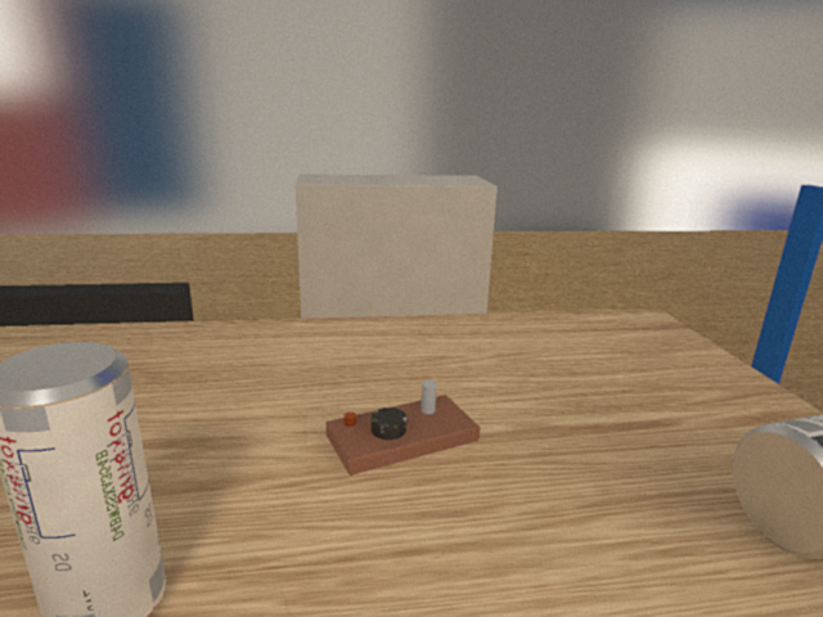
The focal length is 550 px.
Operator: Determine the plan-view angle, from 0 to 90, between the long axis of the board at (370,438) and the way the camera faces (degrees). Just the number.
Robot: 64
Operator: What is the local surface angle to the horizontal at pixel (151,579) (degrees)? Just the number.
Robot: 90
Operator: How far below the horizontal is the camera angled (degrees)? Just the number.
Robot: 21
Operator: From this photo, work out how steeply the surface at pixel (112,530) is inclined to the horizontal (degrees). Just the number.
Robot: 90
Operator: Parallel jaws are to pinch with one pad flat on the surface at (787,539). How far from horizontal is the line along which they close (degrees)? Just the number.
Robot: 1
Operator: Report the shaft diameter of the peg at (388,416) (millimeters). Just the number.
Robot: 26
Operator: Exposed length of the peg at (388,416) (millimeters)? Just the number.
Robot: 11
